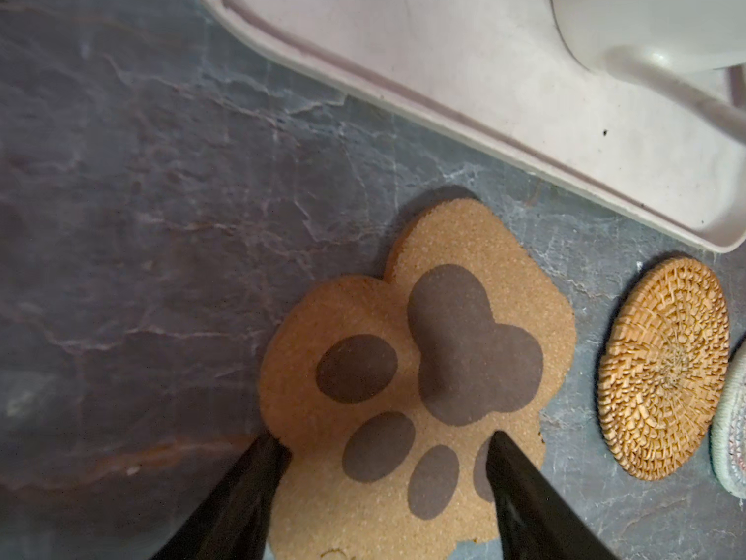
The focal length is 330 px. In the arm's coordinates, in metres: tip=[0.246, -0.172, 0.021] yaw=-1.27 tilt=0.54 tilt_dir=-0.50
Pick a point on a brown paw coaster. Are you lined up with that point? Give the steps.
Brown paw coaster: at (425, 368)
Going straight down, the gripper lands at: (367, 435)
Gap right in the picture ≈ 0.021 m
Gap up in the picture ≈ 0.017 m
Picture right, in the arm's axes = (cos(yaw), sin(yaw)) = (cos(-1.27), sin(-1.27)) = (0.296, -0.955)
Picture up, in the arm's axes = (-sin(yaw), cos(yaw)) = (0.955, 0.296)
Move = gap right × picture right + gap up × picture up = 0.021 × (0.296, -0.955) + 0.017 × (0.955, 0.296) = (0.022, -0.015) m
Target = tip + move = (0.246, -0.172) + (0.022, -0.015) = (0.268, -0.187) m
Distance to move = √(0.022² + (-0.015)²) = 0.027 m
Lined up (within 0.02 m)? 0.027 ≥ 0.02, so no
